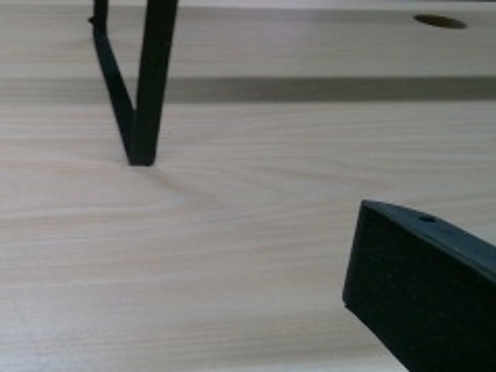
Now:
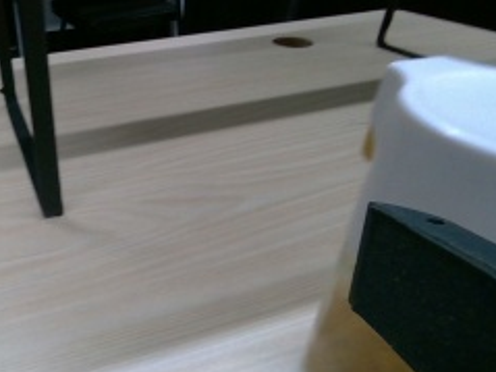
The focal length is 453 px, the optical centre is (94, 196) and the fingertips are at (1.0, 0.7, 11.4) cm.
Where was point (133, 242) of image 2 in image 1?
[242, 213]
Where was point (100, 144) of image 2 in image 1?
[203, 95]
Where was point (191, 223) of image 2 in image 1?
[319, 204]
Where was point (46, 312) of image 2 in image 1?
[123, 281]
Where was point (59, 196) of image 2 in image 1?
[154, 144]
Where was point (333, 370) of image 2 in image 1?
out of view
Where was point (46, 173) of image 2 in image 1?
[143, 116]
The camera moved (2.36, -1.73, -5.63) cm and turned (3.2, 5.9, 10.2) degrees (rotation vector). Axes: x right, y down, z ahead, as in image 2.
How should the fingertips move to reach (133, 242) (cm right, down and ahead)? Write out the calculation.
In image 1: (242, 213)
Lens distortion: small
With the camera's turn undone = (242, 213) rotated by (-3.2, -5.9, -10.2) degrees = (195, 216)
Parallax in x = 195 - 133 = 62 px
Pixels from centre = 195 - 94 = 101 px
Depth = (focal length * move right - pixels from centre * move ahead) / parallax = (453 * 2.36 - 101 * (-5.63)) / 62 = (1069.08 - (-568.63)) / 62 = 1637.71 / 62 = 26.4 cm
Right of the camera = (x - centre x) * depth / focal length = (133 - 94) * 26.4 / 453 = 2.3 cm
Down from the camera = (y - centre y) * depth / focal length = (242 - 196) * 26.4 / 453 = 2.7 cm
Offset = (right, down, depth) - fingertips = (2.3, 2.7, 26.4) - (1.0, 0.7, 11.4) = (1.3, 2.0, 15.0) cm
Would the fingertips close on that exact spot? no
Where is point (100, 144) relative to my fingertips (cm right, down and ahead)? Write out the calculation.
In image 1: (203, 95)
Lens distortion: small
With the camera's turn undone = (203, 95) rotated by (-3.2, -5.9, -10.2) degrees = (137, 110)
Parallax in x = 137 - 100 = 37 px
Pixels from centre = 137 - 94 = 43 px
Depth = (focal length * move right - pixels from centre * move ahead) / parallax = (453 * 2.36 - 43 * (-5.63)) / 37 = (1069.08 - (-242.09)) / 37 = 1311.17 / 37 = 35.4 cm
Right of the camera = (x - centre x) * depth / focal length = (100 - 94) * 35.4 / 453 = 0.5 cm
Down from the camera = (y - centre y) * depth / focal length = (144 - 196) * 35.4 / 453 = -4.1 cm
Offset = (right, down, depth) - fingertips = (0.5, -4.1, 35.4) - (1.0, 0.7, 11.4) = (-0.5, -4.8, 24.0) cm
Would the fingertips close on that exact spot? no
